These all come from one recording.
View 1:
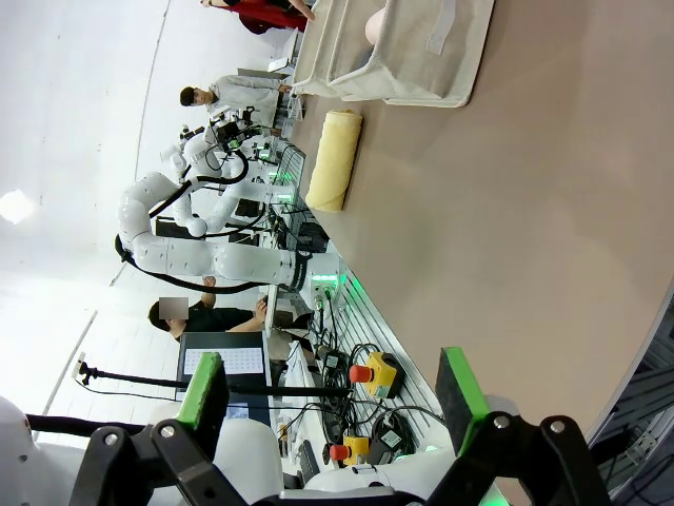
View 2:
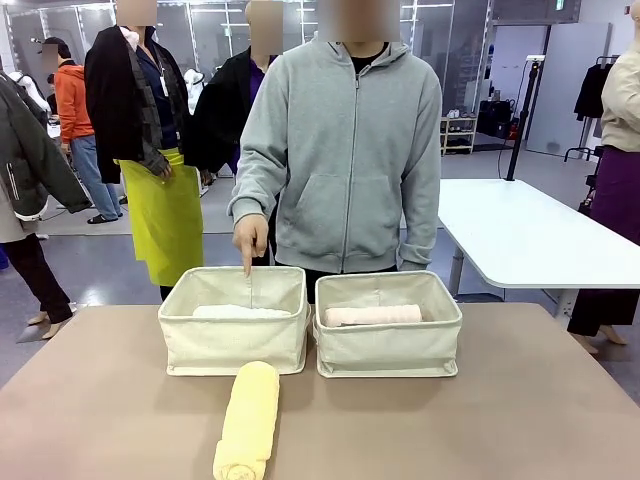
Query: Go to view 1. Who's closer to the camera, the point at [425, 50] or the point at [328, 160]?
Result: The point at [425, 50]
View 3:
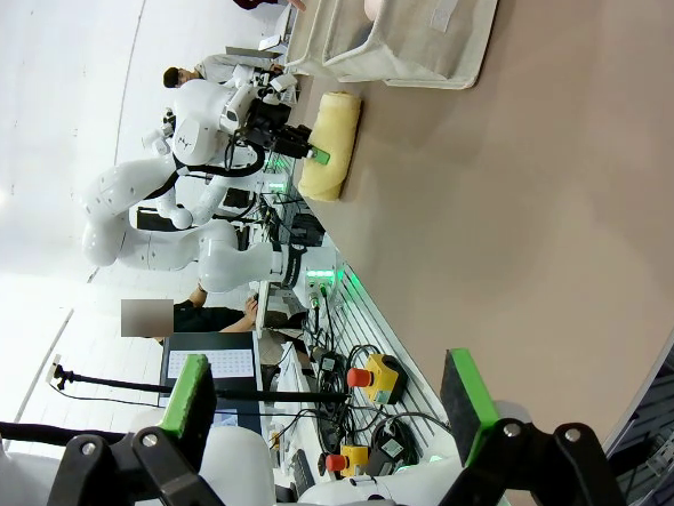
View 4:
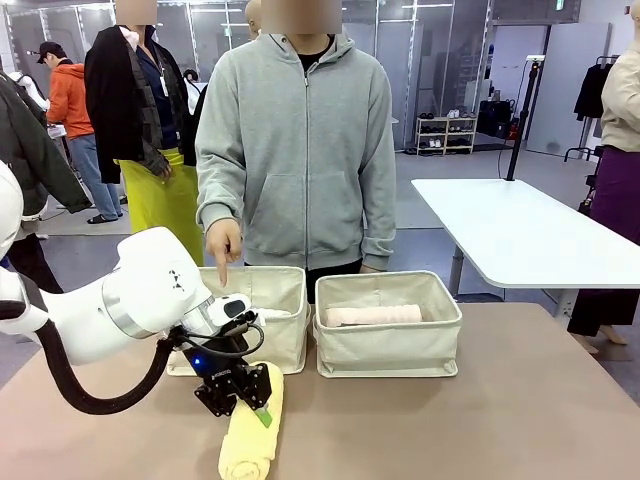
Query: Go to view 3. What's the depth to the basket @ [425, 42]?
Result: Approximately 39.3 centimeters
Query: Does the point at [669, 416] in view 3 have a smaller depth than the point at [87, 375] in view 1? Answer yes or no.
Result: Yes
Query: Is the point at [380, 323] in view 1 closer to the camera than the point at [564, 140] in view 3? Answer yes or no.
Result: No
